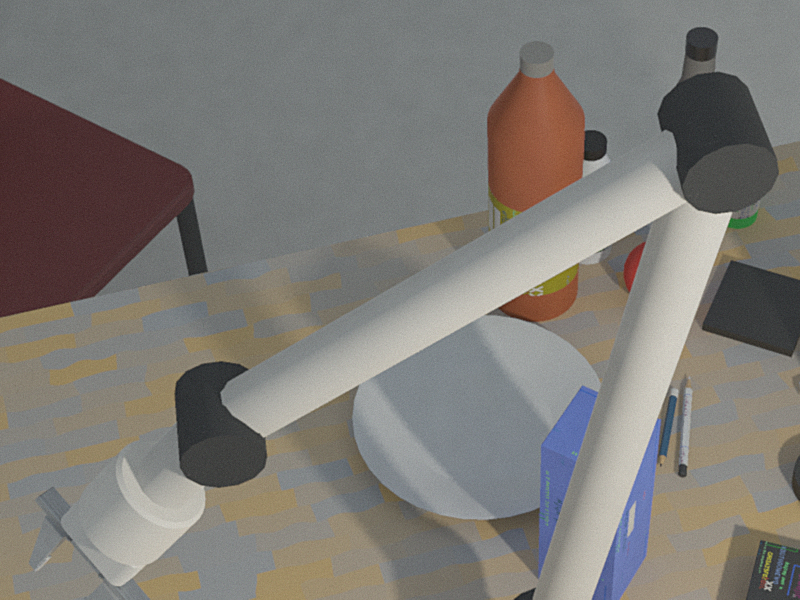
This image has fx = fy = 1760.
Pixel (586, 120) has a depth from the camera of 3.05 meters.
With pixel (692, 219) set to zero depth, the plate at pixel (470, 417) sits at 0.63 meters.
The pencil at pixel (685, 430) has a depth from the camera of 1.63 meters.
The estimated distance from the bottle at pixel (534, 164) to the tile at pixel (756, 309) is 0.30 meters.
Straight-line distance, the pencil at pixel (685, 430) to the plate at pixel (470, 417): 0.20 meters.
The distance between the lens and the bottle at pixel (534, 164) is 1.56 meters.
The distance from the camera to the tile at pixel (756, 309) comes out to 1.71 meters.
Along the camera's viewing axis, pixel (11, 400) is 1.70 meters out.
